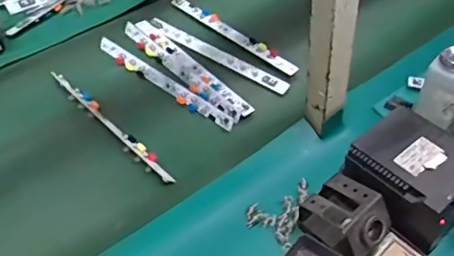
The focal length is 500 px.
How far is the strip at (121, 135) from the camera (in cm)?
72.4
